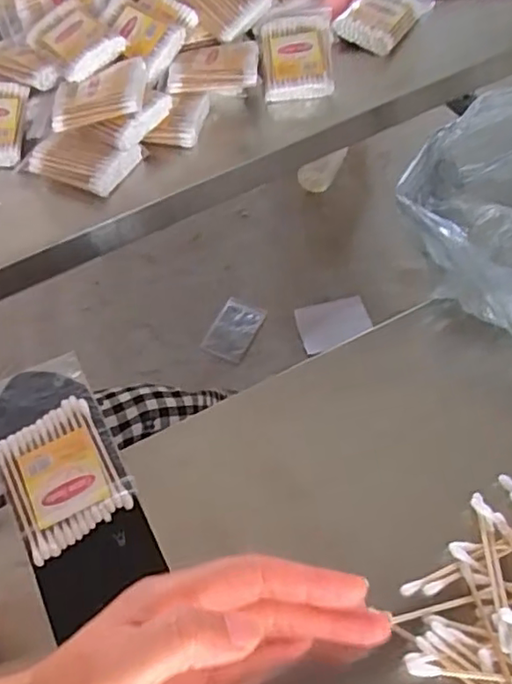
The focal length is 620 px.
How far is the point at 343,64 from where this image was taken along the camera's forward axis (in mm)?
569

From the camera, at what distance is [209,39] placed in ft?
1.73

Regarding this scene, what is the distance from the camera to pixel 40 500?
1.054 feet

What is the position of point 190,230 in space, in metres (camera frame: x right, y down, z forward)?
(-0.120, -0.204, 1.126)

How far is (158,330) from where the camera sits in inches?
38.31

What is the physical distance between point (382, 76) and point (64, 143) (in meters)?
0.28

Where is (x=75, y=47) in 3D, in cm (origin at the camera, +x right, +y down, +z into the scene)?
(-14.2, -23.2, 47.9)

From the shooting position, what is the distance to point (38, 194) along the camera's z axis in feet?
1.58

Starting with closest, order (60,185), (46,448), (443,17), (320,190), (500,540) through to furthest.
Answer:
1. (500,540)
2. (46,448)
3. (60,185)
4. (443,17)
5. (320,190)

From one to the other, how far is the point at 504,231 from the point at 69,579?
1.016 ft

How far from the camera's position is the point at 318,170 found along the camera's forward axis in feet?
3.57

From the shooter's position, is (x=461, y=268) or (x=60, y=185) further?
(x=60, y=185)

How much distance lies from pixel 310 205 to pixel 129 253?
32.9 centimetres

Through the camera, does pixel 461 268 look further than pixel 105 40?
No

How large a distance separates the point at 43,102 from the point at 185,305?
523 mm

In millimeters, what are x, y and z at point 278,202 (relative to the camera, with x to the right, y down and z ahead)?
(39, -245, 1084)

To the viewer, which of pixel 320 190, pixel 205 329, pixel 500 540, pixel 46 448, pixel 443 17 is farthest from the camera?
pixel 320 190

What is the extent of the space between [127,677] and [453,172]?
15.19 inches

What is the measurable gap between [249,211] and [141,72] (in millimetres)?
618

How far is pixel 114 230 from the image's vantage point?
469 millimetres

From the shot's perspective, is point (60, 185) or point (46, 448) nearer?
point (46, 448)

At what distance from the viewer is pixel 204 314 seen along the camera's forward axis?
99.4 cm

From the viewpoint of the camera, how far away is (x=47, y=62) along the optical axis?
1.617ft
